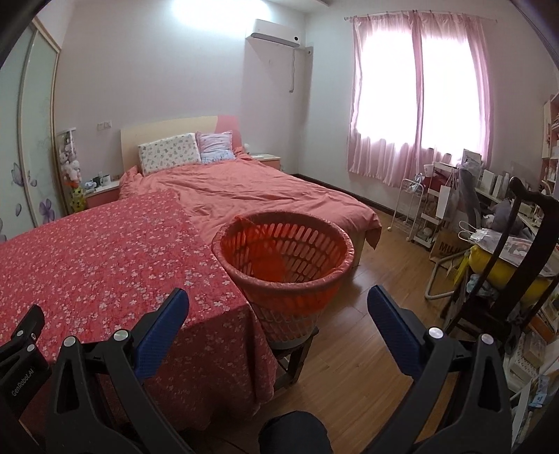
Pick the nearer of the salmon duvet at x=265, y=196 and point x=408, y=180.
The salmon duvet at x=265, y=196.

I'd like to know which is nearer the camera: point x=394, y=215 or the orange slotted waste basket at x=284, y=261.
The orange slotted waste basket at x=284, y=261.

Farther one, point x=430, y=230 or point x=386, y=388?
Point x=430, y=230.

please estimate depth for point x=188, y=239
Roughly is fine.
0.4 m.

